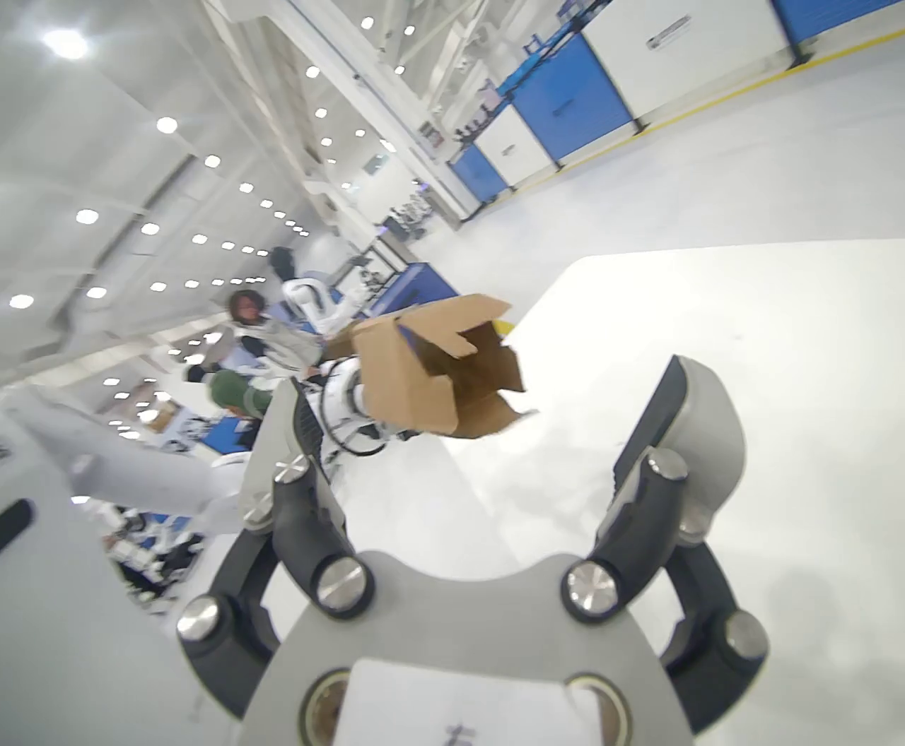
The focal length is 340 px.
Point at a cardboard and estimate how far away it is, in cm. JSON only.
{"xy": [404, 353], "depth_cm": 22.0}
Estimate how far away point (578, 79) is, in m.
3.382
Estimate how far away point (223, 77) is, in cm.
426.2
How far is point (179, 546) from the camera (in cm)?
404.1
